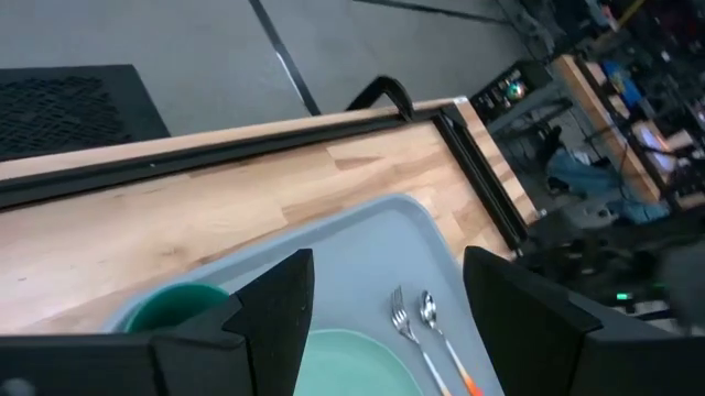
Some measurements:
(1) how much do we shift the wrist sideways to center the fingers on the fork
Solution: 48 millimeters to the right
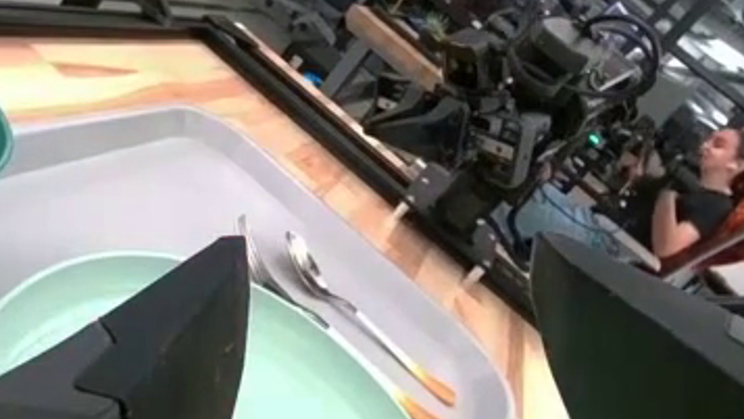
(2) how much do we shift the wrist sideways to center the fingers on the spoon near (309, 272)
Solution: 24 millimeters to the left
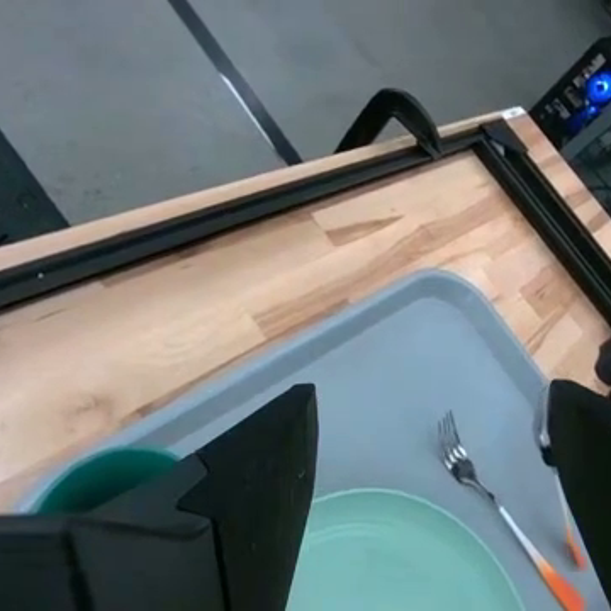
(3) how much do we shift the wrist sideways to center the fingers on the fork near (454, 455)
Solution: 51 millimeters to the right
